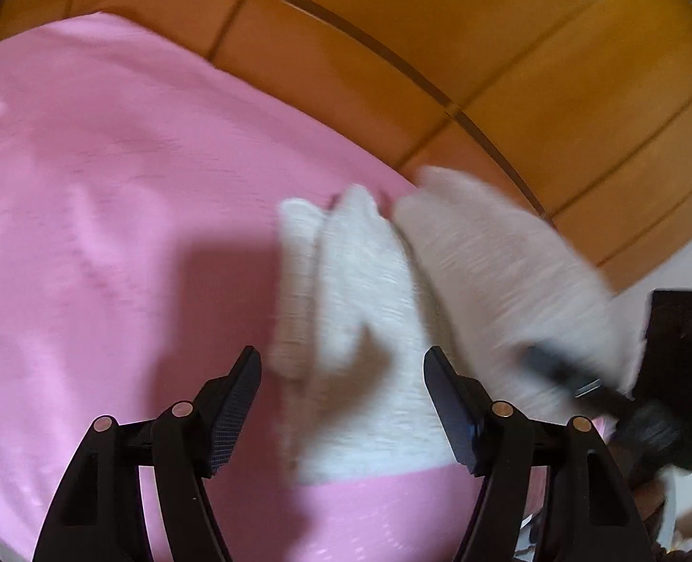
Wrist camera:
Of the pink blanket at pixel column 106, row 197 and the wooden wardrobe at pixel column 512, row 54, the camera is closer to the pink blanket.
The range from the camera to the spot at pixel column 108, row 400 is 9 centimetres.
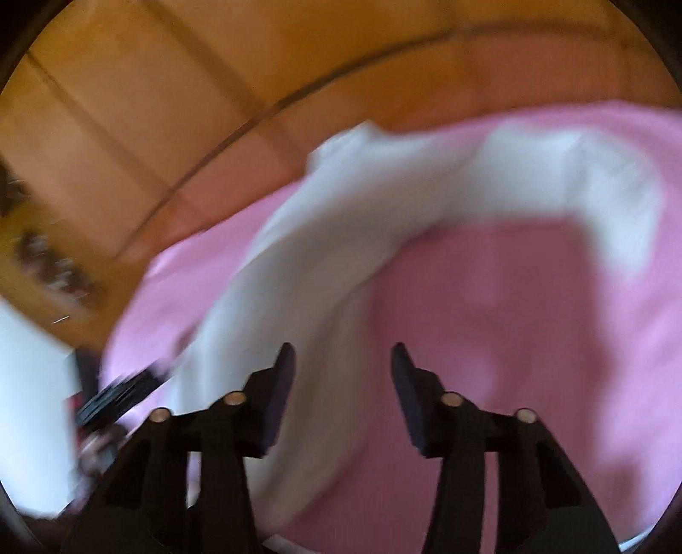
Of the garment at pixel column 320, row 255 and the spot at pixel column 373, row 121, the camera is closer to the garment at pixel column 320, row 255.
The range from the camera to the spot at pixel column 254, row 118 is 41 centimetres.
